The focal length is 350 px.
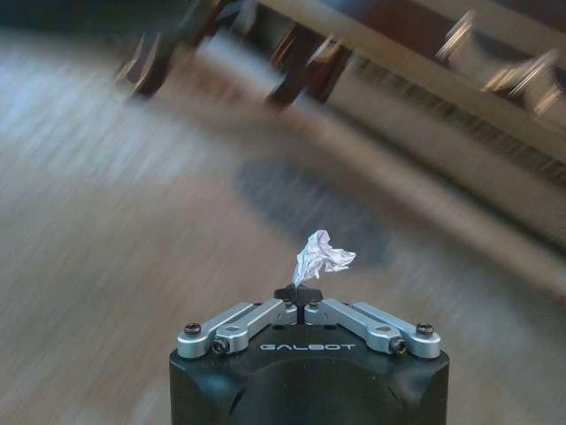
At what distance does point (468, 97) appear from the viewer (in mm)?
522

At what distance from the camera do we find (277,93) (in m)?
1.38

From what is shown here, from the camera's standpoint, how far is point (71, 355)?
1.078ft

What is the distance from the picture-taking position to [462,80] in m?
0.52

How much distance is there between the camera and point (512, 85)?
500mm

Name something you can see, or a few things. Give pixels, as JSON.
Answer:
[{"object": "crumpled white paper scrap", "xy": [322, 254]}]

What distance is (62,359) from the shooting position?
1.058ft
